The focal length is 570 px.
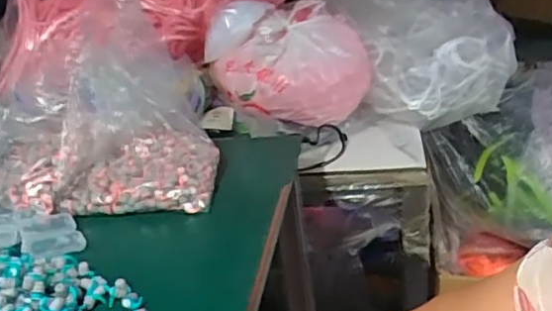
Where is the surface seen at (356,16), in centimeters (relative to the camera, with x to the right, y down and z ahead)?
(14.0, -24.1, 98.7)

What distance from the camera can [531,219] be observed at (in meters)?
0.894

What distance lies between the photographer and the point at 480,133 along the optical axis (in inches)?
36.02

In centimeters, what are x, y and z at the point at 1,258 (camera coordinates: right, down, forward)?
(-28.1, 10.5, 59.9)

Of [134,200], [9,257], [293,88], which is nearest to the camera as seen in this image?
[9,257]

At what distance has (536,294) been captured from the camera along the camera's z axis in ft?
1.013

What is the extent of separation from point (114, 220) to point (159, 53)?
0.274m

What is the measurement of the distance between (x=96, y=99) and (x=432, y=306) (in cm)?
49.0

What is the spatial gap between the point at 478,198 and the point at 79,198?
0.624 m

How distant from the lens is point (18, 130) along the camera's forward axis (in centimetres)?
71.0

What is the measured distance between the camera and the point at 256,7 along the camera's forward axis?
0.949 m

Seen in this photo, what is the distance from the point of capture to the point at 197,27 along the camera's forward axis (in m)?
0.965

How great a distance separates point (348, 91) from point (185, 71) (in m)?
0.262

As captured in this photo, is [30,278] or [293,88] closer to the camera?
[30,278]

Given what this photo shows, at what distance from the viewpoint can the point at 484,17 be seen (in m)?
1.040

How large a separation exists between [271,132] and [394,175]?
204 mm

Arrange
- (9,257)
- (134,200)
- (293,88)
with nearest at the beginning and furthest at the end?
(9,257) → (134,200) → (293,88)

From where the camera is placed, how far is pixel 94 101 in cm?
71.0

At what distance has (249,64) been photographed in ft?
2.862

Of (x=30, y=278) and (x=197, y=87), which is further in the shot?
(x=197, y=87)

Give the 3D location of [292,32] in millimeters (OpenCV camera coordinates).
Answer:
(26, -195, 906)

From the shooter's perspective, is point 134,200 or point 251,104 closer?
point 134,200

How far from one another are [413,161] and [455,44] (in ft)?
0.702
